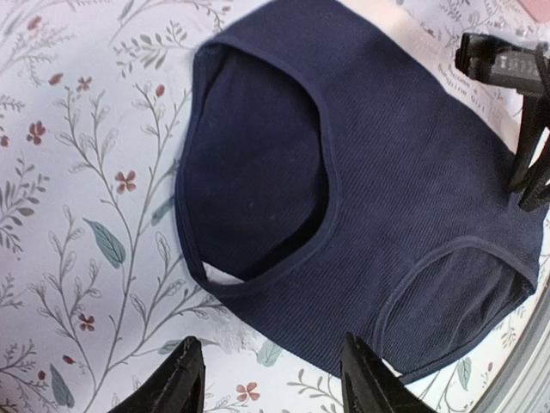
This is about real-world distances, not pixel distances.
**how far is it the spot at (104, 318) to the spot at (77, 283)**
2.6 centimeters

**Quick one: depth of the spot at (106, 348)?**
13.9 centimeters

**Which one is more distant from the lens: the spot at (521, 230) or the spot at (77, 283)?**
the spot at (521, 230)

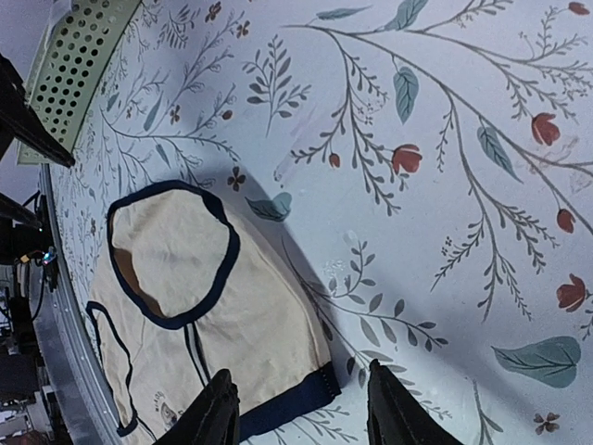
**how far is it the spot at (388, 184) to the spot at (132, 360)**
24.7 centimeters

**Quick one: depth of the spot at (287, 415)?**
13.3 centimeters

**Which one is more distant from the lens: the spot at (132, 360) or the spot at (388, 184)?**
the spot at (132, 360)

